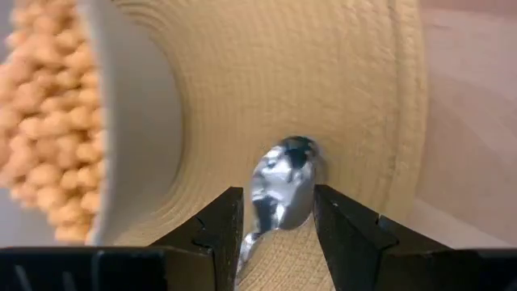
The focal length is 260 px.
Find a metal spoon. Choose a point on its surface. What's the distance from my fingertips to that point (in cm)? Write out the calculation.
Where the fingertips would meet: pixel (281, 192), depth ≈ 10.9 cm
Metal spoon: pixel (284, 173), depth ≈ 11.4 cm
Forward = object depth − fingertip depth = 11.4 − 10.9 = 0.5 cm
Right of the fingertips ≈ 0.2 cm
Down from the fingertips ≈ -0.7 cm
Distance = √(forward² + right² + down²) = √(0.5² + 0.2² + (-0.7)²) = 0.9 cm
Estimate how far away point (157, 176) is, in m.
0.14
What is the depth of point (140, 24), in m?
0.17
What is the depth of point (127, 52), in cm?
11.7
